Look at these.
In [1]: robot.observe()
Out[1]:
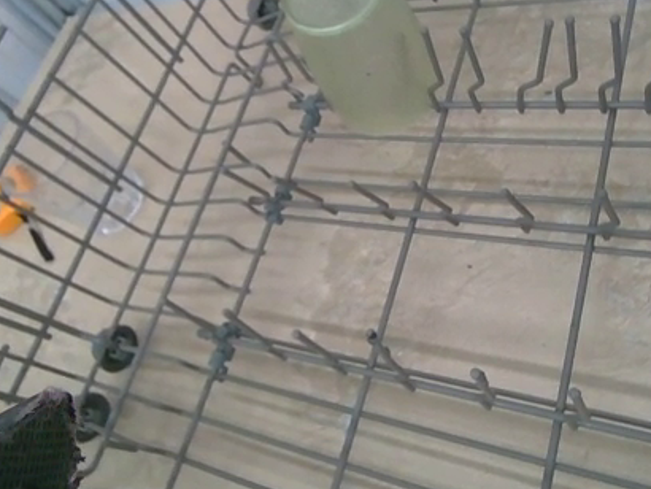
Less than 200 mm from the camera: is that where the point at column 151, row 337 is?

No.

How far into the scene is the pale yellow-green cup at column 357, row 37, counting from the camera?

Close to 327 mm.

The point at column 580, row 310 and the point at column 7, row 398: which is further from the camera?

I'd go with the point at column 7, row 398.

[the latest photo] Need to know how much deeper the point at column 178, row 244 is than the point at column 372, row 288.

It's 103 mm farther away.

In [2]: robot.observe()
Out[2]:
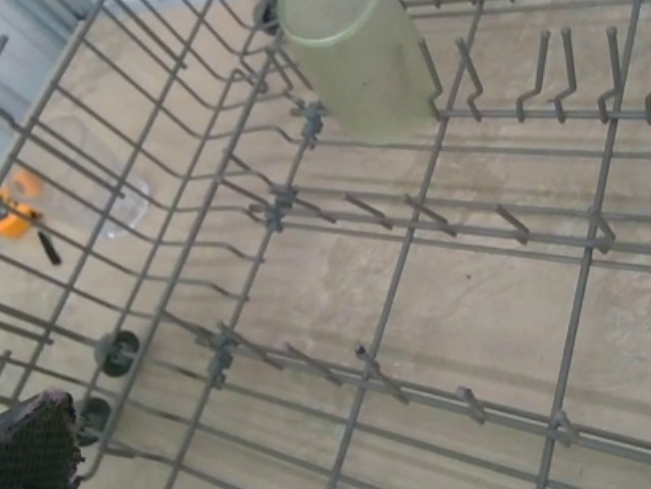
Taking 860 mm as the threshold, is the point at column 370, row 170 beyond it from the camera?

No.

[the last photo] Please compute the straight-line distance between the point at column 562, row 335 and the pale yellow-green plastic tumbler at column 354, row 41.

approx 202 mm

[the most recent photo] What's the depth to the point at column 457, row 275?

Its depth is about 401 mm.

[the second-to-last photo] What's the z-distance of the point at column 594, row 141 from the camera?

Roughly 391 mm.

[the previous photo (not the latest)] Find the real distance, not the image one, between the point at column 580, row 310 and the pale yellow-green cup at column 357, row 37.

The distance is about 188 mm.

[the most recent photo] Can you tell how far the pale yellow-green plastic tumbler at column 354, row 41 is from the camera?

Looks like 326 mm.

